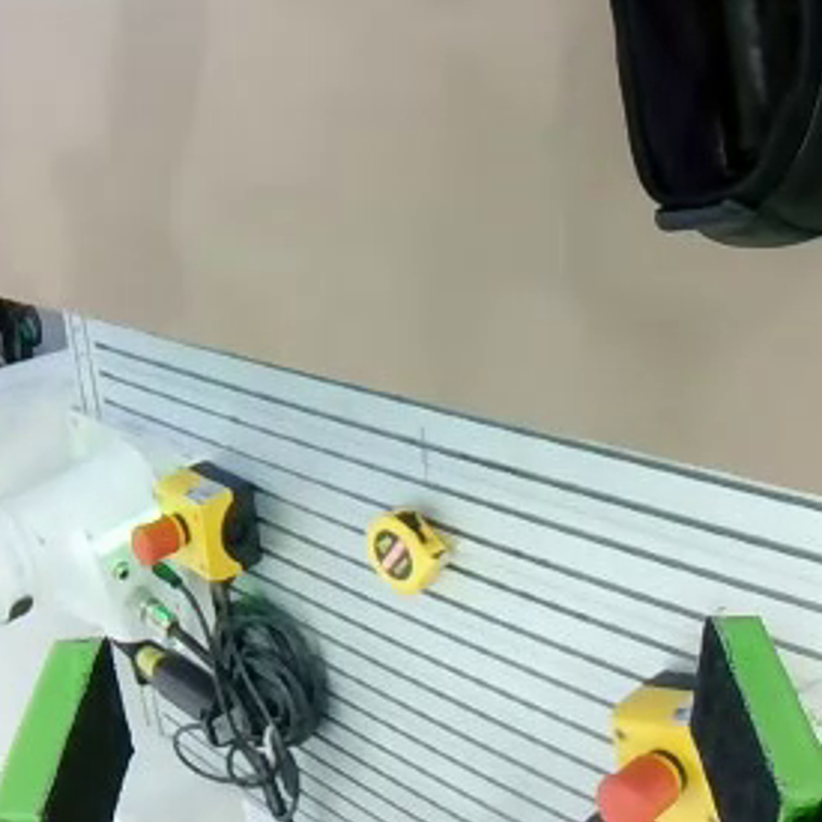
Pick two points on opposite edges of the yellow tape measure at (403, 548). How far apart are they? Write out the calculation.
Physical size ≈ 5.9 cm
Edge pixels: (375, 520), (432, 577)
Apparent size = √((432 - 375)² + (577 - 520)²) = 81 px
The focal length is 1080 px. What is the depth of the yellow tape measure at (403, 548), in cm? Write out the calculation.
Distance = focal length · physical size / apparent size = 1080 · 5.9 / 81 = 78.7 cm
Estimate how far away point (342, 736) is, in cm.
93.7
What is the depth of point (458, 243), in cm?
48.1
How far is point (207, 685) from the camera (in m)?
1.054
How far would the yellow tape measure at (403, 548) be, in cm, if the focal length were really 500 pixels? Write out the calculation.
Distance = focal length · physical size / apparent size = 500 · 5.9 / 81 = 36.4 cm
